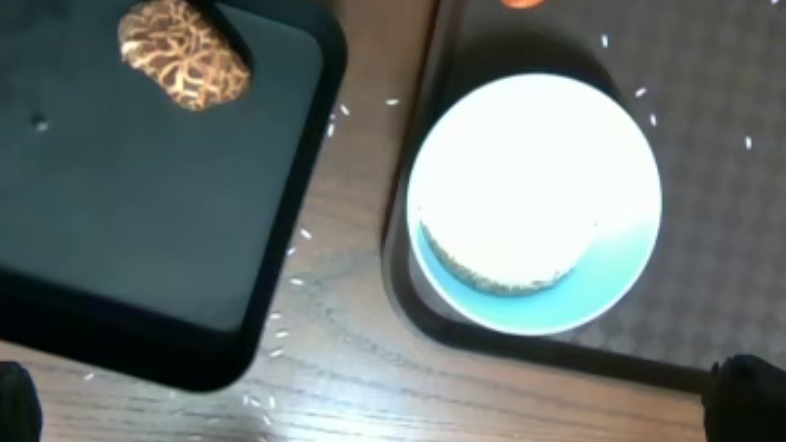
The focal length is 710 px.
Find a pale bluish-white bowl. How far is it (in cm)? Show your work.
Pixel: (549, 310)
Opposite edges: (534, 75), (534, 334)
Apparent size = 334 - 75 = 259 px
True size ≈ 12.0 cm
Depth = focal length · true size / apparent size = 710 · 12.0 / 259 = 32.9 cm
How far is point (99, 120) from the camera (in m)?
0.35
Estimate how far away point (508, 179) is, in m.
0.35
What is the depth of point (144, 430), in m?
0.36
